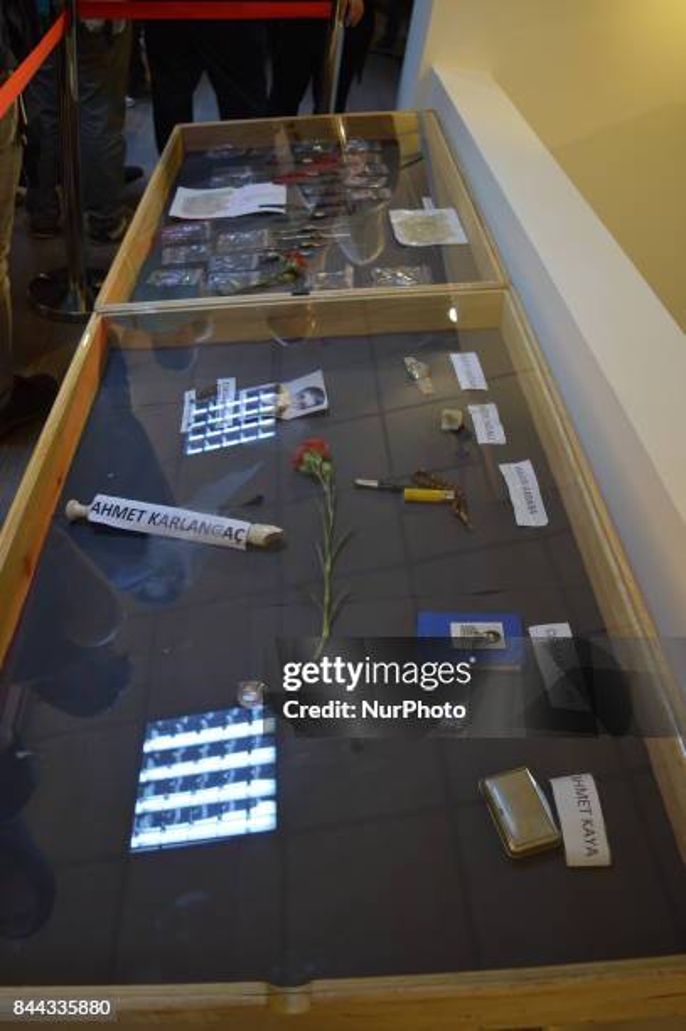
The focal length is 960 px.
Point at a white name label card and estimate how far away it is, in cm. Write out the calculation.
Pixel: (169, 521)
Edges: (90, 507), (246, 536)
Apparent span = sqrt((246 - 90)^2 + (536 - 507)^2) = 159 px
Real span ≈ 19.6 cm
Distance = focal length * real span / apparent span = 960 * 19.6 / 159 = 118.3 cm
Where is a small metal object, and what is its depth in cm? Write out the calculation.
Pixel: (519, 812)
Edges: (499, 774), (541, 851)
Apparent span = sqrt((541 - 499)^2 + (851 - 774)^2) = 88 px
Real span ≈ 8.7 cm
Distance = focal length * real span / apparent span = 960 * 8.7 / 88 = 94.9 cm
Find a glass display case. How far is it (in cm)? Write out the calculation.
Pixel: (300, 213)
Edges: (128, 233), (469, 199)
Apparent span = sqrt((469 - 128)^2 + (233 - 199)^2) = 343 px
Real span ≈ 62.6 cm
Distance = focal length * real span / apparent span = 960 * 62.6 / 343 = 175.2 cm
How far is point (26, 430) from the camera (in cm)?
192.5
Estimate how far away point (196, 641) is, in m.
1.087
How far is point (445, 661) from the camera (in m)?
1.028
